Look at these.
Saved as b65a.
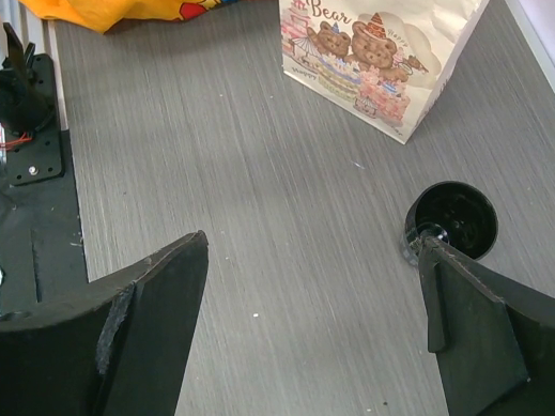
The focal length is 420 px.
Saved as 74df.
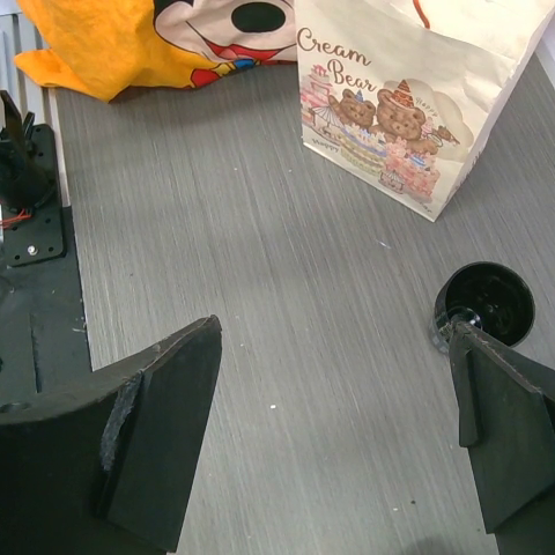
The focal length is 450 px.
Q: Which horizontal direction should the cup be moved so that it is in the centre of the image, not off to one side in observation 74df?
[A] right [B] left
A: [B] left
